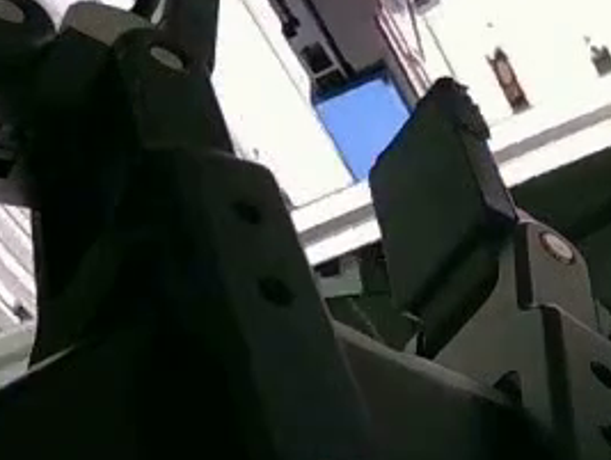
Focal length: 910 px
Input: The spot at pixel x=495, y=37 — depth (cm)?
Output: The range from the camera to the spot at pixel x=495, y=37 is 38.8 cm.
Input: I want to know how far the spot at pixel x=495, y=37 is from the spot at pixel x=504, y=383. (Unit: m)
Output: Going straight from the spot at pixel x=495, y=37 to the spot at pixel x=504, y=383 covers 0.304 m.
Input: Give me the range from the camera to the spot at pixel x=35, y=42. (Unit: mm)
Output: The estimated depth of the spot at pixel x=35, y=42 from the camera is 103 mm.
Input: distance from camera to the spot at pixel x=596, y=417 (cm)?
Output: The spot at pixel x=596, y=417 sits 9.3 cm from the camera.
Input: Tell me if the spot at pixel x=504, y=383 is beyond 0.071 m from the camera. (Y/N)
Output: Y
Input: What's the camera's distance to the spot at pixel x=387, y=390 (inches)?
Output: The distance from the camera to the spot at pixel x=387, y=390 is 3.5 in.
